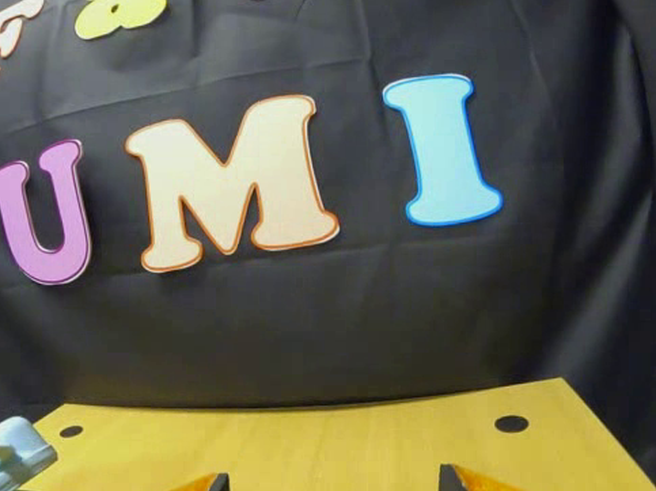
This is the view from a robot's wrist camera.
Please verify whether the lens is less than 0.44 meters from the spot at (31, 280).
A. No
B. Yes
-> A.
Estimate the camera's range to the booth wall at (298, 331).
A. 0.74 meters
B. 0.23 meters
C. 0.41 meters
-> A.
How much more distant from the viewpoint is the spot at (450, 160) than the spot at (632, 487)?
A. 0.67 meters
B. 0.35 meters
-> B.
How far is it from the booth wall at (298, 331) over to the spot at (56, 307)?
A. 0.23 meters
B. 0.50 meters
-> B.
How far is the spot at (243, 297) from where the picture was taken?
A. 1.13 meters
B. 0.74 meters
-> B.
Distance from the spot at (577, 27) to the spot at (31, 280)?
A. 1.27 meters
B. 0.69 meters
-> A.
